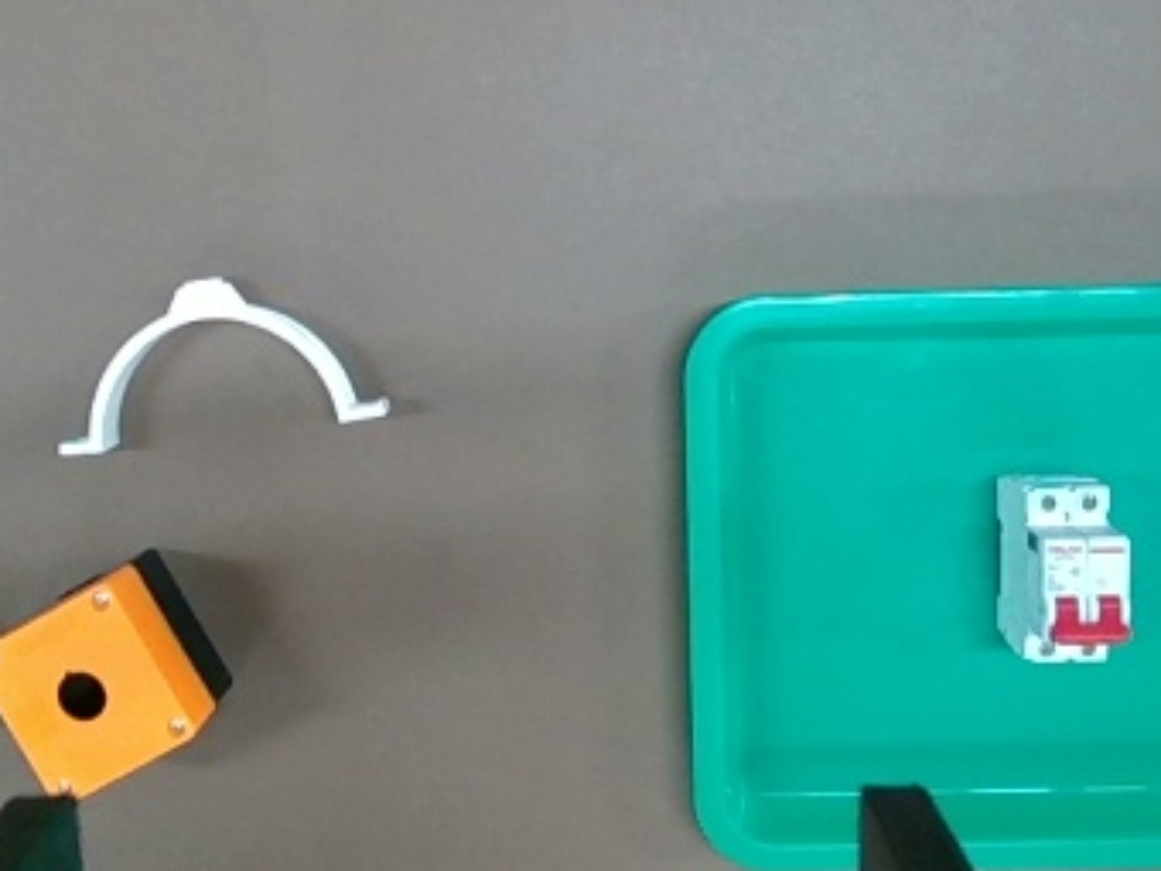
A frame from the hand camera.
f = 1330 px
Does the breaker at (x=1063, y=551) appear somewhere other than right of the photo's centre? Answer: no
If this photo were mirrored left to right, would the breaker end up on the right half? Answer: no
